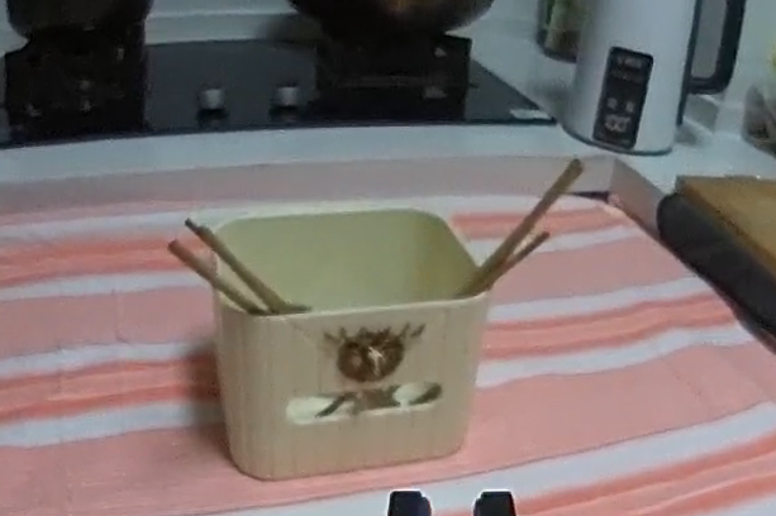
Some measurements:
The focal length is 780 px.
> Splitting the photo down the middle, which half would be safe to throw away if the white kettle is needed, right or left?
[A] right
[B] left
[B] left
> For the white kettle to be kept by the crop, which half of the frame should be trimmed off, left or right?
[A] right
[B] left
[B] left
